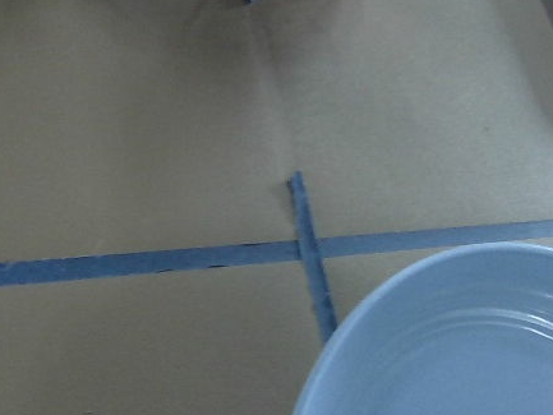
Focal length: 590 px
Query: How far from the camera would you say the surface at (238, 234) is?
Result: Depth: 10.6 inches.
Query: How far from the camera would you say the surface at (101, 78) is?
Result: Depth: 11.1 inches.
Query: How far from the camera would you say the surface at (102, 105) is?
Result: Depth: 10.8 inches.
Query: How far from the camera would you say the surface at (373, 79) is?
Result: Depth: 13.4 inches.
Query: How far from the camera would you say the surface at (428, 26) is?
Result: Depth: 14.8 inches.
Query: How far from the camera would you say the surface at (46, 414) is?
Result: Depth: 8.3 inches.
